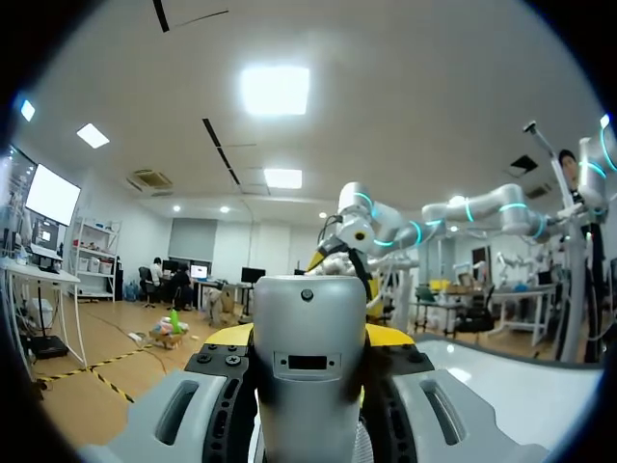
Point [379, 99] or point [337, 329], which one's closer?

Point [337, 329], by the look of it.

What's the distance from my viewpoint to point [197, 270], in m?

Around 4.28 m.

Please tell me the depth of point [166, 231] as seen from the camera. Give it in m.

Around 4.54 m.

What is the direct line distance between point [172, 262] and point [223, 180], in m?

Just about 2.64 m.

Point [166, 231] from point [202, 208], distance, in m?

approx 1.47 m

